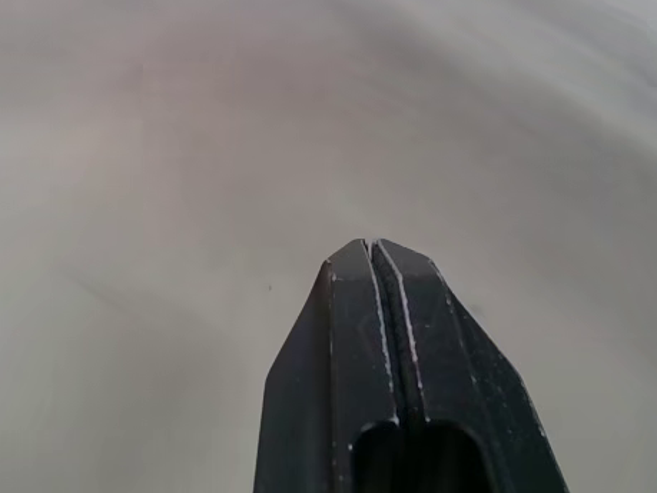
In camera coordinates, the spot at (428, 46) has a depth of 11.8 inches.
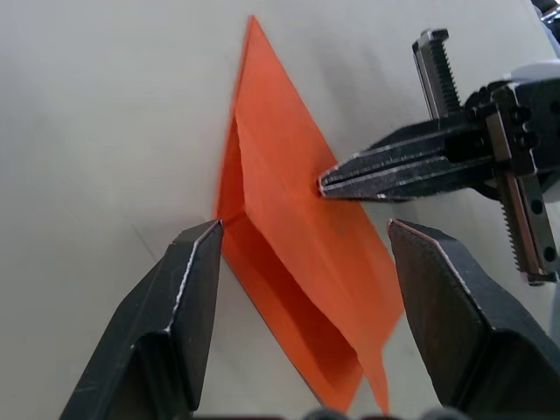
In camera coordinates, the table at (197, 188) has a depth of 4.6 inches.
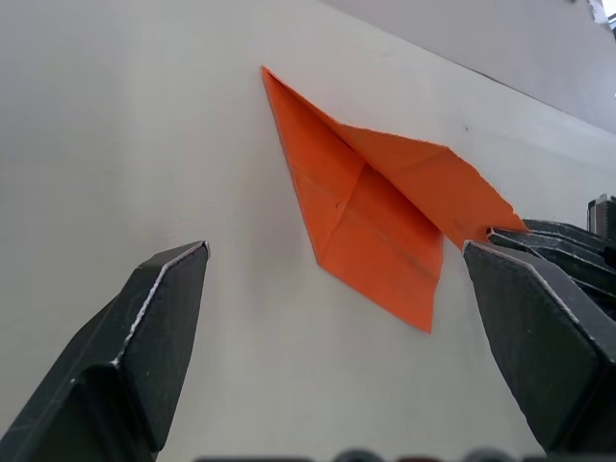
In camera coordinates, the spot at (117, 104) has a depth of 5.8 inches.
